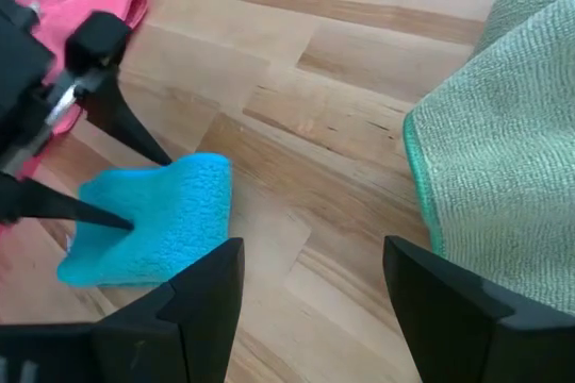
### What offset, measured in the gripper's frame, separates the fingertips from the pale green towel at (511,132)? Use cm. Format: JSON Positive means left and up and forward.
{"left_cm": -8.6, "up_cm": 2.9, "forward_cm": 5.0}

### Right or left: which way to slide the gripper toward the teal towel at (174,198)? Format: JSON
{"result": "left"}

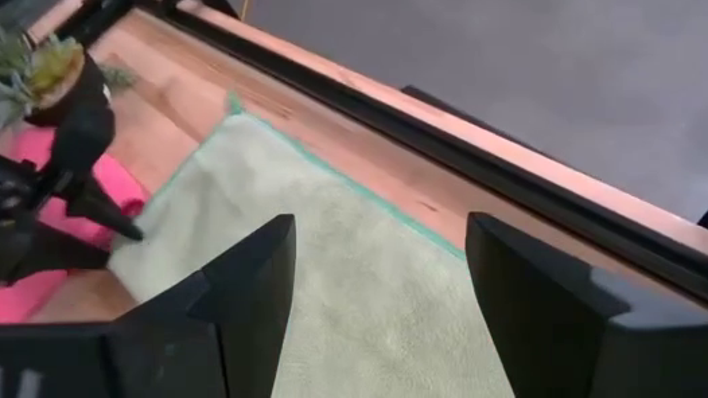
### What offset, measured in the gripper's frame, separates the fingertips from the pink towel at (15,301)? Use cm. Format: JSON Positive means left and up and forward.
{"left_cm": 31.1, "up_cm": -20.6, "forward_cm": 22.6}

